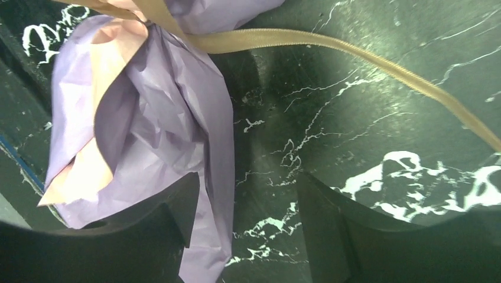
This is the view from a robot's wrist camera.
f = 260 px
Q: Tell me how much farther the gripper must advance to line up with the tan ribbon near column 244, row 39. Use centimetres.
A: 6.2
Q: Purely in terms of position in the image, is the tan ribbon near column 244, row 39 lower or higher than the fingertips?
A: higher
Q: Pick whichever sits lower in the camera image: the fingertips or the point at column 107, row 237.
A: the point at column 107, row 237
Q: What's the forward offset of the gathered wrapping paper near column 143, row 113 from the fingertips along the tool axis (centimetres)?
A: 1.9
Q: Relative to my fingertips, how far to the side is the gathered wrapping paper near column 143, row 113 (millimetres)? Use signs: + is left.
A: +55
